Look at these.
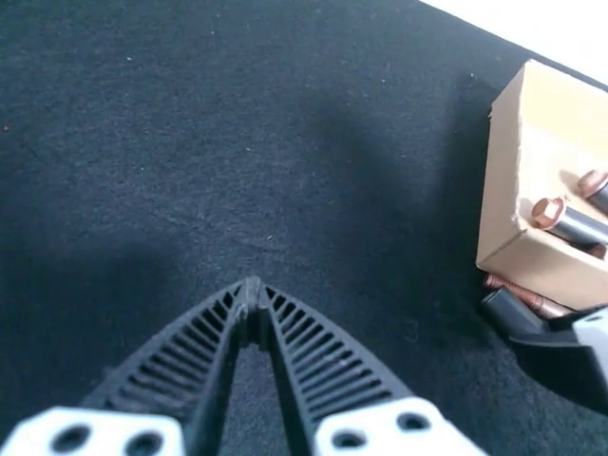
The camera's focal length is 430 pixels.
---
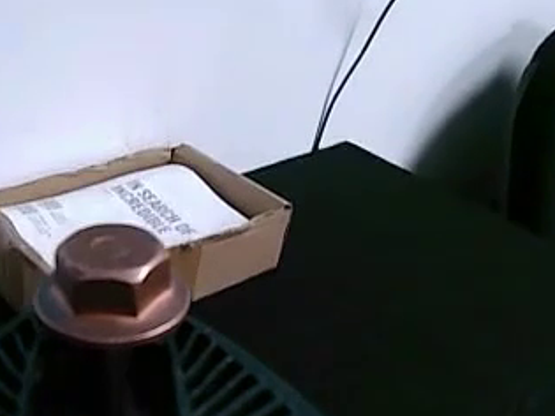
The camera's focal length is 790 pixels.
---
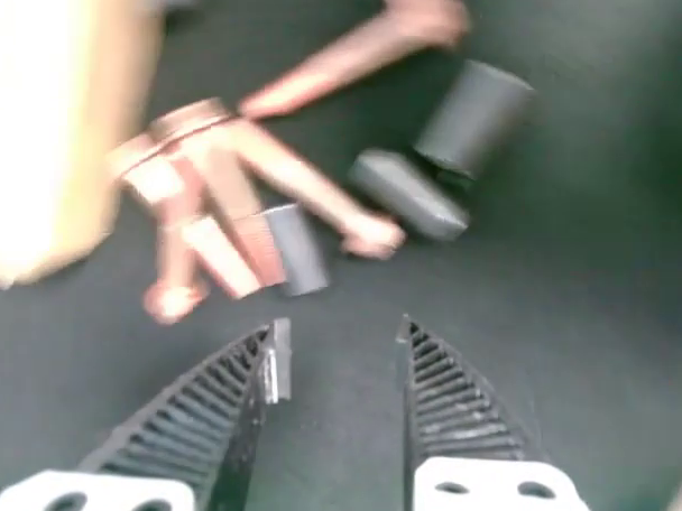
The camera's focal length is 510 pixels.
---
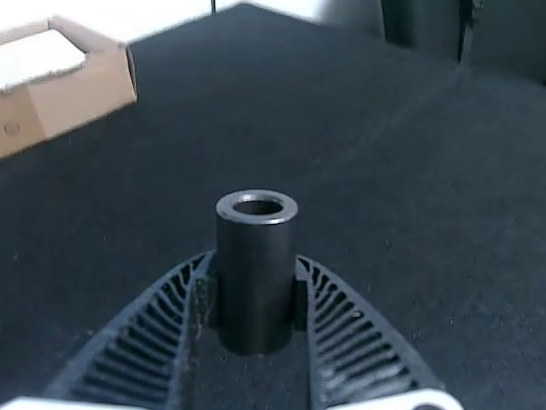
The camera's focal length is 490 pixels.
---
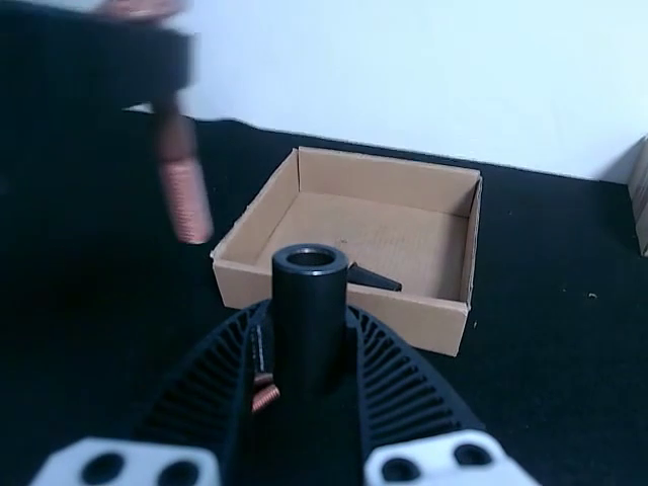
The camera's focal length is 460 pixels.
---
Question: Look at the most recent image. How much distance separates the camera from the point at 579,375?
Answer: Approx. 26.2 cm

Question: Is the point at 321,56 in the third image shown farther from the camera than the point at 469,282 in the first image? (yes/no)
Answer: No

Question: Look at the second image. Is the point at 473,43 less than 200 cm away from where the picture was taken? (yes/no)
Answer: Yes

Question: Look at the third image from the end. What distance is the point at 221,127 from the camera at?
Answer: Approx. 19.5 cm

